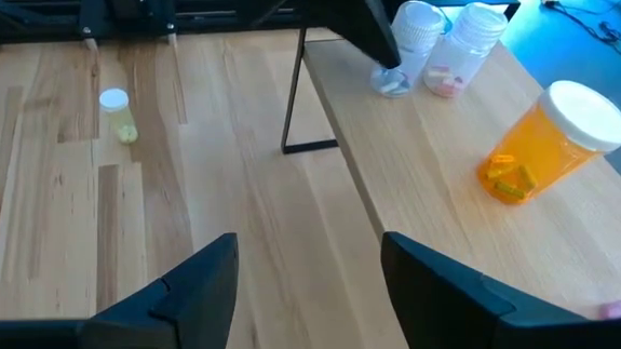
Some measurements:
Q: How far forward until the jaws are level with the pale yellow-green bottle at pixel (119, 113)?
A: 10.3 in
